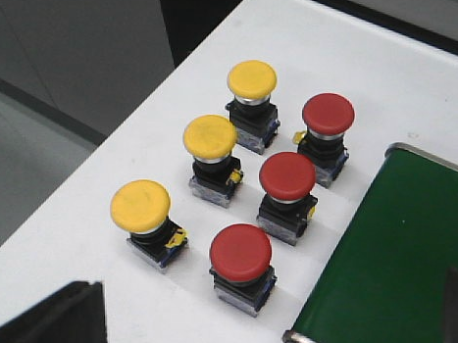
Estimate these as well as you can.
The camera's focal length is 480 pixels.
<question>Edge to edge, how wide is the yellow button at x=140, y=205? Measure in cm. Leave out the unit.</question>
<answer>3.7</answer>
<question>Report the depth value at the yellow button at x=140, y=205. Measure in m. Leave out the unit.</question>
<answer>0.308</answer>
